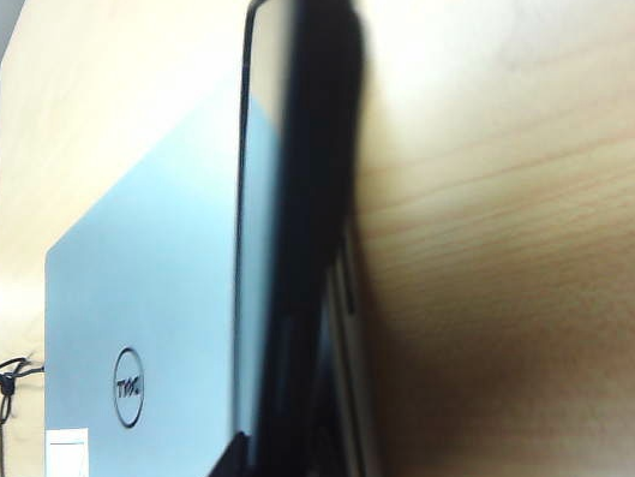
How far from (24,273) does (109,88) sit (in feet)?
0.736

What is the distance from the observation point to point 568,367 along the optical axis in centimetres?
12.1

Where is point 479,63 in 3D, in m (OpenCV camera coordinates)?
(0.042, -0.046, 0.141)

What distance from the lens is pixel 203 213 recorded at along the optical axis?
0.206m

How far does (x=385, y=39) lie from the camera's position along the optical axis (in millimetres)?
168

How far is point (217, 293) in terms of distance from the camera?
0.195 metres

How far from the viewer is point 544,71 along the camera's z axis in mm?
128

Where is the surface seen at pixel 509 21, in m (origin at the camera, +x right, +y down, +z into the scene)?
(0.048, -0.054, 0.135)

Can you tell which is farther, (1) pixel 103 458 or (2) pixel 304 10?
(1) pixel 103 458

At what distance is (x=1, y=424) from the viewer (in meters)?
0.522

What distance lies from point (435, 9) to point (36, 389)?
419 mm

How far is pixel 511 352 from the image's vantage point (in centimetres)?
13.1

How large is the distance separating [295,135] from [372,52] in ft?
0.116

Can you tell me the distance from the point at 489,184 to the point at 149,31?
0.239 m

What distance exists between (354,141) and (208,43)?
0.378ft

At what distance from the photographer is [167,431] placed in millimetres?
220

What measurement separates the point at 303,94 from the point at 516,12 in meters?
0.069

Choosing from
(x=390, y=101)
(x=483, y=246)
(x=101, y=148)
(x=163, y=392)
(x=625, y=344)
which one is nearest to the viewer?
(x=625, y=344)

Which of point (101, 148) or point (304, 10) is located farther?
point (101, 148)

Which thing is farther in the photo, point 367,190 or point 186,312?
point 186,312

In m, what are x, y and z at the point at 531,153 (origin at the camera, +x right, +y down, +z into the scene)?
(0.051, -0.020, 0.130)

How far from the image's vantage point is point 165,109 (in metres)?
0.283

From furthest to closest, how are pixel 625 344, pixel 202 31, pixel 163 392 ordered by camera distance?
pixel 202 31
pixel 163 392
pixel 625 344
